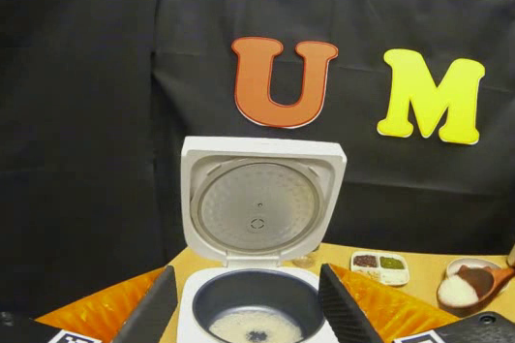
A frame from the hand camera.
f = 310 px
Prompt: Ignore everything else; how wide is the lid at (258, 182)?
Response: Probably around 222mm.

